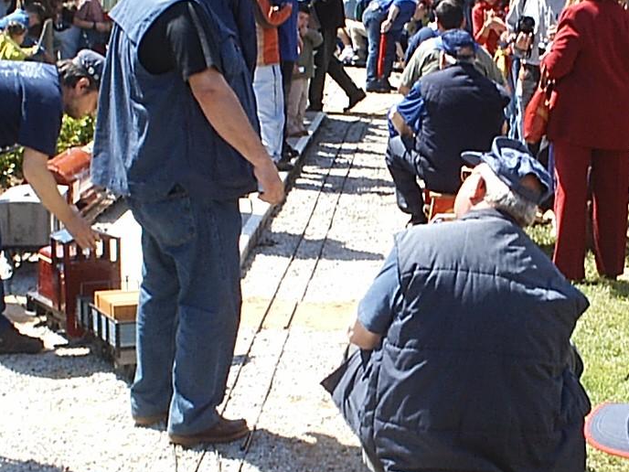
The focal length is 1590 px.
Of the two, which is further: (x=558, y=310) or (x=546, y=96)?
(x=546, y=96)

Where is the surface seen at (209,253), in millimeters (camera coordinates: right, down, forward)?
(-386, 65, 5894)

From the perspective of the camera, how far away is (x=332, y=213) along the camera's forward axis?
1143 centimetres

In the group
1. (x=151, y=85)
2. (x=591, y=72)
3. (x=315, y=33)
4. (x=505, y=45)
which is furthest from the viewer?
(x=315, y=33)

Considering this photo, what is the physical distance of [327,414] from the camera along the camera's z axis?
6616 millimetres

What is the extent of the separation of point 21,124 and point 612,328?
3.01 m

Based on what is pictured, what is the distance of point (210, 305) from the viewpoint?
594 cm

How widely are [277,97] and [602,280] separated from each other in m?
4.01

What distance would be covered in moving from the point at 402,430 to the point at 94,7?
10.9 m

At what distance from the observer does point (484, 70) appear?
9210 millimetres

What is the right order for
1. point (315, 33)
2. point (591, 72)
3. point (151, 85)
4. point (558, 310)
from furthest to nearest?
point (315, 33), point (591, 72), point (151, 85), point (558, 310)

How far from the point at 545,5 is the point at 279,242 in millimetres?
2475

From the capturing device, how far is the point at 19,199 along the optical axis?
9377 mm

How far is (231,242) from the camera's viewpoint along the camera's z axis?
19.5 ft

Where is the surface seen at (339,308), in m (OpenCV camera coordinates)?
(0.13, 0.39, 8.49)

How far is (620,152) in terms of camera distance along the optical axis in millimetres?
8623

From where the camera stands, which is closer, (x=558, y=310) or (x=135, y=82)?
(x=558, y=310)

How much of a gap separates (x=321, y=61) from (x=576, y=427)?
12008 millimetres

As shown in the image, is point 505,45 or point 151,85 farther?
point 505,45

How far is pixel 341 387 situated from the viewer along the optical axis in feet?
17.8

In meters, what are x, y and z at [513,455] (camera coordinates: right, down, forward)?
(0.61, 0.67, 4.87)

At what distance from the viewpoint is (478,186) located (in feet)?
17.2

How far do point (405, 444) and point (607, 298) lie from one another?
3.83 meters
